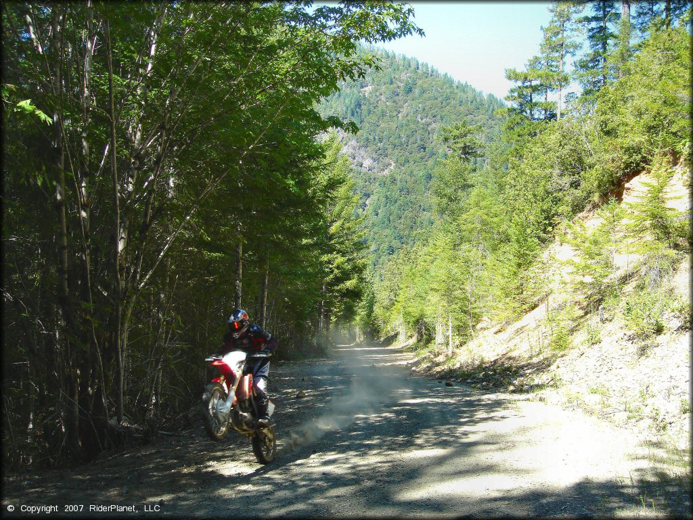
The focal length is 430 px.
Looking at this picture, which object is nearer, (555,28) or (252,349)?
(252,349)

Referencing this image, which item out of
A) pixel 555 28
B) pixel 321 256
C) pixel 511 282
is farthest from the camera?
pixel 555 28

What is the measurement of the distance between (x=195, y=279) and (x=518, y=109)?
4462 cm

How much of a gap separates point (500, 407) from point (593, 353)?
486 cm

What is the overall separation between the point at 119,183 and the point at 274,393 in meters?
7.60

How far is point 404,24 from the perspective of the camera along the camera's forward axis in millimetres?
7348

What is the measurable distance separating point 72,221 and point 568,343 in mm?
14450

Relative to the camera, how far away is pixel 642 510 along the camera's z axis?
3.91m

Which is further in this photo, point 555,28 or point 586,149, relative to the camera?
point 555,28

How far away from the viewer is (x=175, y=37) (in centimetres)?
720

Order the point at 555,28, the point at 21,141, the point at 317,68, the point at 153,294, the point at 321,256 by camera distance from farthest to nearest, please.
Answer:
the point at 555,28, the point at 321,256, the point at 153,294, the point at 317,68, the point at 21,141

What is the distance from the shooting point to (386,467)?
217 inches

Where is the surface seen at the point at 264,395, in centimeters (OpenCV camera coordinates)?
(-115, 191, 604)

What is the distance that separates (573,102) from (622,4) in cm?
1076

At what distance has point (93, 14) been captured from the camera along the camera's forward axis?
5969mm

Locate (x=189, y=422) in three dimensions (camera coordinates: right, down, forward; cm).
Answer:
(-327, 338, 892)

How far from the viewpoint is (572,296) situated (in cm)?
1666

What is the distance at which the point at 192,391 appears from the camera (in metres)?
10.5

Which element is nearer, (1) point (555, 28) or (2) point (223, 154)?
(2) point (223, 154)

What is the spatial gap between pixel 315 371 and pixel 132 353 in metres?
12.6

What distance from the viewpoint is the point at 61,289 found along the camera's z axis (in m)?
6.26

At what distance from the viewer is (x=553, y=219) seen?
2203 cm

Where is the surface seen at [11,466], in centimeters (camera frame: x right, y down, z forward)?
(-481, 297, 618)
